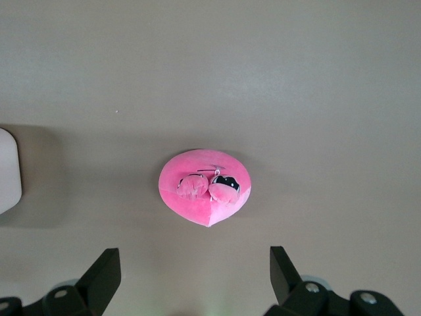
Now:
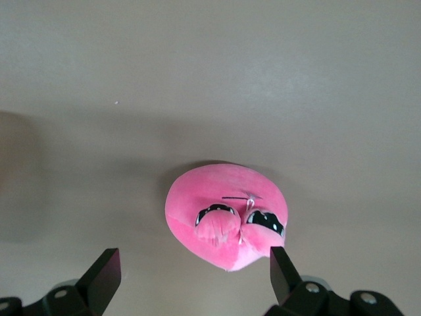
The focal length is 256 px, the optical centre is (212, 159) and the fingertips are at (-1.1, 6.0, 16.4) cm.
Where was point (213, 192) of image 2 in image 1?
[190, 167]
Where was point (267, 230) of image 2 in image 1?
[226, 187]
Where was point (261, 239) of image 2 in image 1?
[221, 192]
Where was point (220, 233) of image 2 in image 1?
[193, 188]
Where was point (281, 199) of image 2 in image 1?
[243, 171]
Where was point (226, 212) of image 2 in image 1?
[196, 176]
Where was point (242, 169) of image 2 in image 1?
[213, 151]
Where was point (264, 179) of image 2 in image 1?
[229, 157]
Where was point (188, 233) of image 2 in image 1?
[175, 198]
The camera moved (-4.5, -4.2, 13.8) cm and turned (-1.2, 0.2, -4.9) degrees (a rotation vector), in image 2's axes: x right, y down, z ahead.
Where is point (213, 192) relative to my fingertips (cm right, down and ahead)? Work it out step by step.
Same point in image 1: (190, 167)
Lens distortion: small
With the camera's turn undone = (190, 167) rotated by (1.2, -0.2, 4.9) degrees = (189, 160)
Disparity in y = 160 − 192 = -32 px
Pixels from centre = 160 − 159 = 1 px
Depth = (focal length × move down − pixels from centre × move ahead) / disparity = (256 × (-4.2) − 1 × 13.8) / (-32) = (-1075.2 − 13.8) / (-32) = -1089 / (-32) = 34.0 cm
Right of the camera = (x − centre x) × depth / focal length = (213 − 212) × 34.0 / 256 = 0.1 cm
Down from the camera = (y − centre y) × depth / focal length = (192 − 159) × 34.0 / 256 = 4.4 cm
Offset = (right, down, depth) − fingertips = (0.1, 4.4, 34.0) − (-1.1, 6.0, 16.4) = (1.2, -1.6, 17.6) cm
Between the fingers? no
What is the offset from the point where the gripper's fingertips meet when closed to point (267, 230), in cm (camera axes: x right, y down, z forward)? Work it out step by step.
Same point in image 1: (226, 187)
Lens distortion: small
With the camera's turn undone = (226, 187) rotated by (1.2, -0.2, 4.9) degrees = (223, 183)
Disparity in y = 183 − 230 = -47 px
Pixels from centre = 183 − 159 = 24 px
Depth = (focal length × move down − pixels from centre × move ahead) / disparity = (256 × (-4.2) − 24 × 13.8) / (-47) = (-1075.2 − 331.2) / (-47) = -1406.4 / (-47) = 29.9 cm
Right of the camera ≈ 6.5 cm
Down from the camera ≈ 8.5 cm
Offset = (right, down, depth) − fingertips = (6.5, 8.5, 29.9) − (-1.1, 6.0, 16.4) = (7.6, 2.5, 13.5) cm
Between the fingers? no
